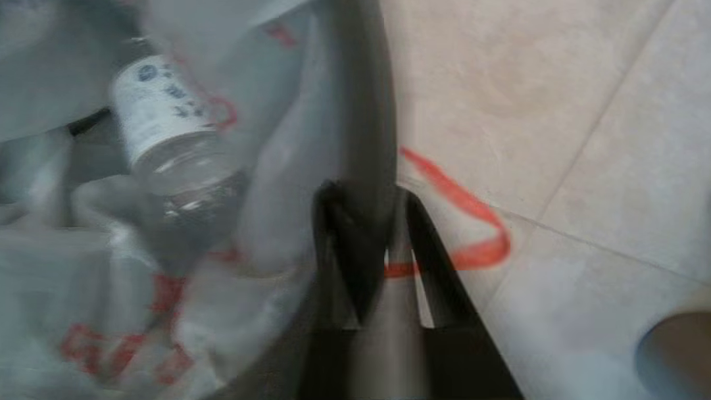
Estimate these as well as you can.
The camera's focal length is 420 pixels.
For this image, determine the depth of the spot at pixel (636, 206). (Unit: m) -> 0.444 m
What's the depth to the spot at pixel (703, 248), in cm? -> 47.1 cm
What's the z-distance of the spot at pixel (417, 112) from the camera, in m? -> 0.387 m
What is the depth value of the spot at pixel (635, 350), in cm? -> 52.5 cm
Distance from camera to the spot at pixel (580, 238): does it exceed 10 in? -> Yep
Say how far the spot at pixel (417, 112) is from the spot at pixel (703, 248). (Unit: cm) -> 36.1 cm
